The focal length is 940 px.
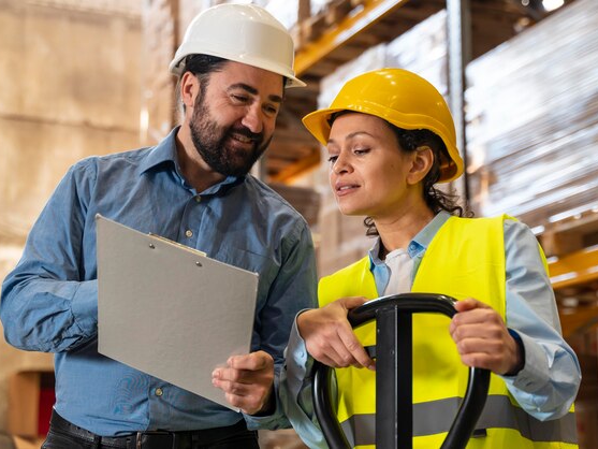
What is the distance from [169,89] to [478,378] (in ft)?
17.8

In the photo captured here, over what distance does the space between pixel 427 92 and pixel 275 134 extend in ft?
14.8

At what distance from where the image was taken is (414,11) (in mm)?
5485

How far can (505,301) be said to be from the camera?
2.19m

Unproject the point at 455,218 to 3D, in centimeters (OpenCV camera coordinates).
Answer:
(41, -2, 246)

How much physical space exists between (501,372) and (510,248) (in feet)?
1.39

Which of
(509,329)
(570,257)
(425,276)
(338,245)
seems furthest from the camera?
(338,245)

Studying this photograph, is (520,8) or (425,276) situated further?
(520,8)

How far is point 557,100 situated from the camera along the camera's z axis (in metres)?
4.08

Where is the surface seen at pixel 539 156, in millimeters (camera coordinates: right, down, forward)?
(1060, -300, 4165)

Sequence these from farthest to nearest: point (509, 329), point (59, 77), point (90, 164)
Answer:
point (59, 77), point (90, 164), point (509, 329)

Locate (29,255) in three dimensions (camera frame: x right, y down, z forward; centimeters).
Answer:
(-75, 9, 262)

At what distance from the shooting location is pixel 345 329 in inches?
83.6

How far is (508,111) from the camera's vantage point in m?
4.37

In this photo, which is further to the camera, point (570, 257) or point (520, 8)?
point (520, 8)

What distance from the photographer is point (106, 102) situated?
12.0m

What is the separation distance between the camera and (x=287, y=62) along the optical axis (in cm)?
298

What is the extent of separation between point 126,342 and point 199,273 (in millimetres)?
291

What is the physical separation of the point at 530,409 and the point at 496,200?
2412 mm

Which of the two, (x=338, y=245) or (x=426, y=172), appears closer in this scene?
(x=426, y=172)

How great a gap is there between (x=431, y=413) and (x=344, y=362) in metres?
0.25

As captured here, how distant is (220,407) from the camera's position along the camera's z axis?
259cm

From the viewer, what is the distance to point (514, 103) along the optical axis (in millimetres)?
4332
